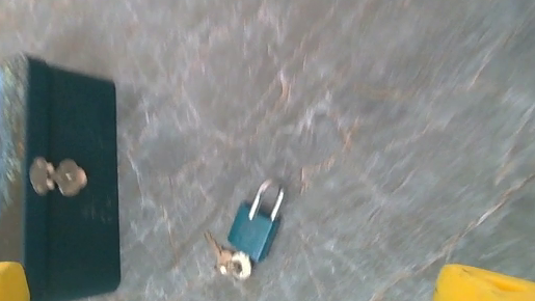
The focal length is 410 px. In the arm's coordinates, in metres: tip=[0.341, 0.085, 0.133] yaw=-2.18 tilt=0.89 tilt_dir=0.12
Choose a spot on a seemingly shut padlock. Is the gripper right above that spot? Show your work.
Seemingly shut padlock: pixel (257, 228)
Going straight down, the gripper lands at: (398, 239)
Gap right in the image ≈ -0.073 m
Gap up in the image ≈ 0.003 m
Image right, in the arm's axes = (cos(yaw), sin(yaw)) = (cos(-2.18), sin(-2.18)) = (-0.572, -0.820)
Image up, in the arm's axes = (-sin(yaw), cos(yaw)) = (0.820, -0.572)
Move = gap right · image right + gap up · image up = -0.073 · (-0.572, -0.820) + 0.003 · (0.820, -0.572) = (0.044, 0.058) m
Goal = tip + move = (0.341, 0.085) + (0.044, 0.058) = (0.385, 0.143) m
Length of the move = √(0.044² + 0.058²) = 0.073 m
Lined up (within 0.02 m)? 0.073 ≥ 0.02, so no
